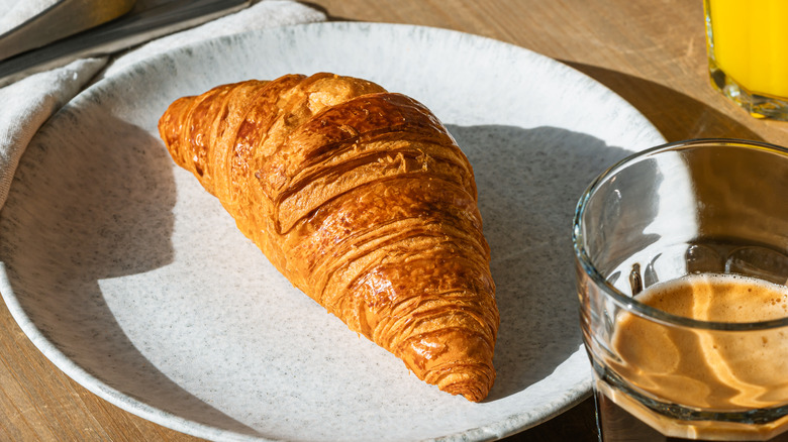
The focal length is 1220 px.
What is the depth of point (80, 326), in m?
0.43
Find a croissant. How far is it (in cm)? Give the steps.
Pixel: (356, 212)
Edges: (222, 85), (492, 342)
Size in the image = sqrt((492 - 222)^2 + (342 - 85)^2) = 373 px
Real size ≈ 13.0 cm
Distance = focal length * real size / size in the image = 1220 * 13.0 / 373 = 42.5 cm
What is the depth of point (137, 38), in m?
0.58
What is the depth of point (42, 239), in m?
0.46
